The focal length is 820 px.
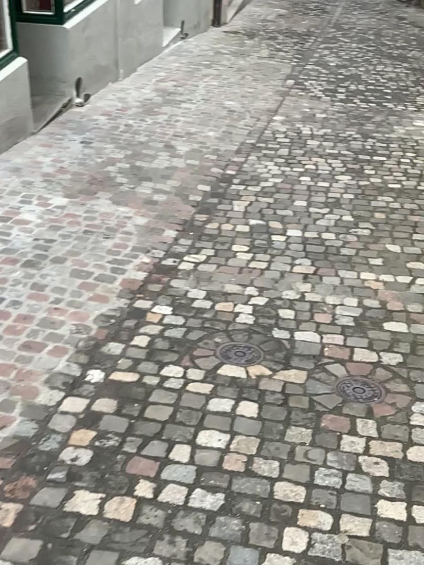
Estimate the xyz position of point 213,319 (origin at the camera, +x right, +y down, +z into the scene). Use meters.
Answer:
(0.01, 0.16, 3.46)

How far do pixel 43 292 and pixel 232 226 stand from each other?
1.28 m

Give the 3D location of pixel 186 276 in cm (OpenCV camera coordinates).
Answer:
(-12, -3, 384)

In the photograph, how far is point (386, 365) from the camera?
3.15 m

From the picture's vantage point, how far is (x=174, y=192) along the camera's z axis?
490 centimetres

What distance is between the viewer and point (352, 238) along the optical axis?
438 cm

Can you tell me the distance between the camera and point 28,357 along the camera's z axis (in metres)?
3.06

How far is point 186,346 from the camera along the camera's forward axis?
3232 millimetres

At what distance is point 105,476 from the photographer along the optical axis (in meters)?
2.47

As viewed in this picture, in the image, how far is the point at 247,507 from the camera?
237 centimetres

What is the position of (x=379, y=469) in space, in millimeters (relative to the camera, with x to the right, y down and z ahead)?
(519, 582, 2562)

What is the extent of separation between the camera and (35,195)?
4639 mm

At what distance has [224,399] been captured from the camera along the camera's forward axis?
2.89 meters
